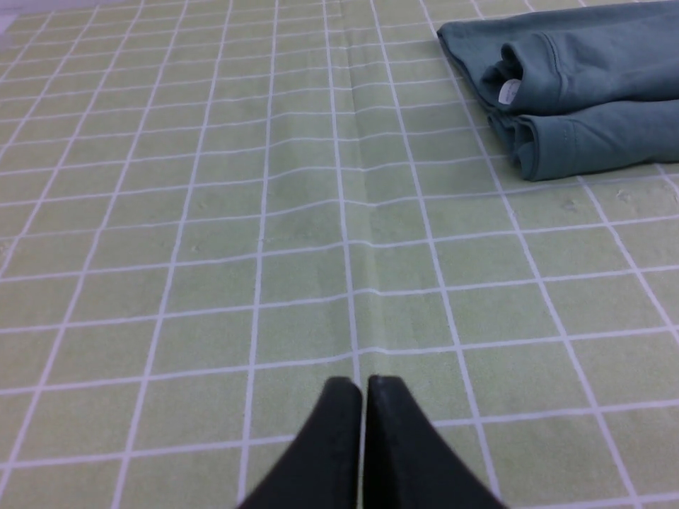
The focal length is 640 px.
the spot at (113,247) distance from lens:
371 millimeters.
farther target (the white label at pixel (509,90), the spot at (356,271)):
The white label at pixel (509,90).
camera depth of the spot at (95,150):
462 millimeters.
point-to-point distance the white label at pixel (509,90)–the spot at (356,271):
161 millimeters.
farther object (the spot at (185,164) | the spot at (351,42)):
The spot at (351,42).
the spot at (78,153) depth (from camera):
460 millimeters.
the spot at (408,89) z distance from camera:
488 millimeters.
